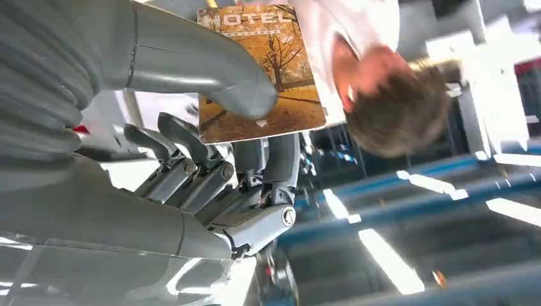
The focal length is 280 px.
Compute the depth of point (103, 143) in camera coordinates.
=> 122.0 centimeters.
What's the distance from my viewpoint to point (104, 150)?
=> 120.0 centimeters.
